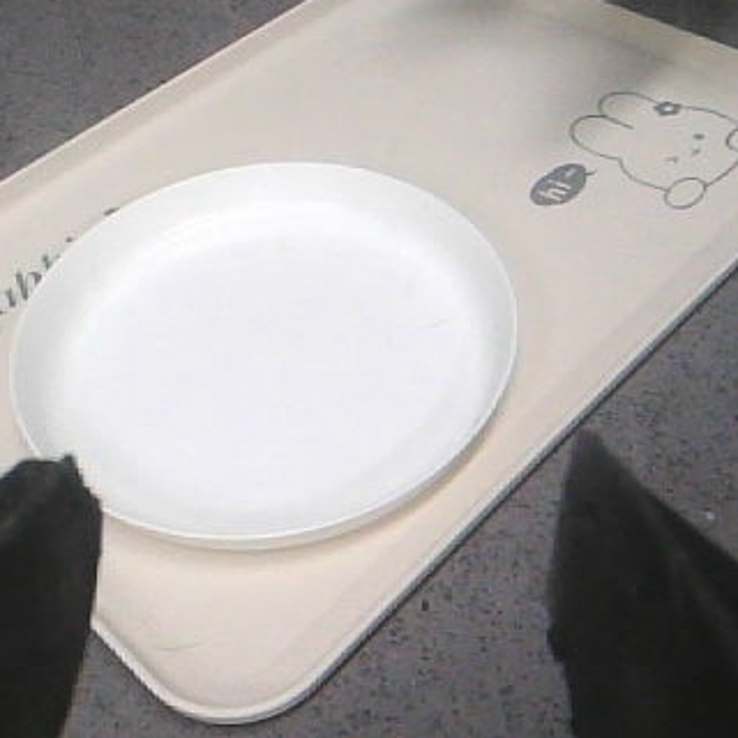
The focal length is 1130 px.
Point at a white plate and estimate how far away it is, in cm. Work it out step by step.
Location: (268, 347)
Opposite edges: (12, 356), (513, 356)
Span in pixels = 513 − 12 = 501 px
Real span ≈ 18.4 cm
Depth = focal length × real span / span in pixels = 1130 × 18.4 / 501 = 41.5 cm
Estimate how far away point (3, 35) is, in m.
0.616
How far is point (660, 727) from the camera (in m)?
0.092
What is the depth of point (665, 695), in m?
0.092
